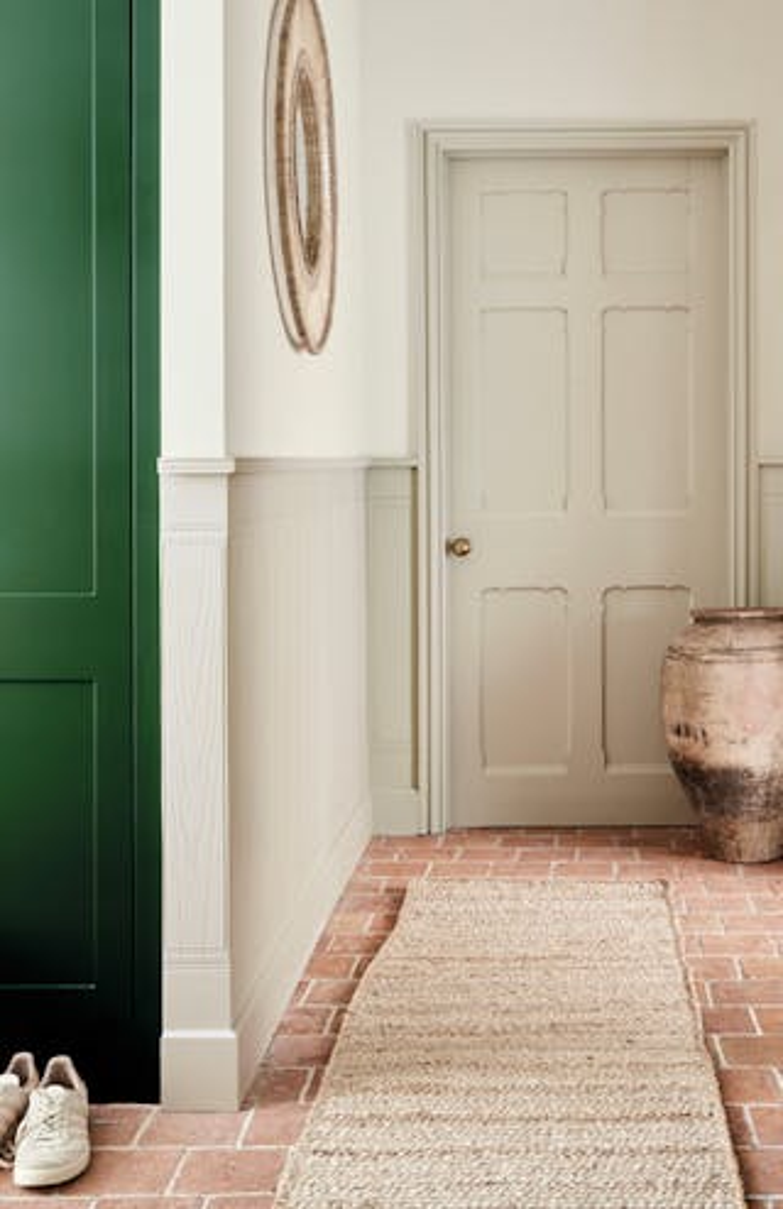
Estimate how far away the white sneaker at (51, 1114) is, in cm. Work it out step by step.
Edge pixels: (59, 1055), (49, 1188)
Real size parallel to the image plane ≈ 21.3 cm
Apparent size = √((59 - 49)² + (1188 - 1055)²) = 133 px
Focal length ≈ 1700 px
Depth = focal length · real size / apparent size = 1700 · 21.3 / 133 = 272.3 cm
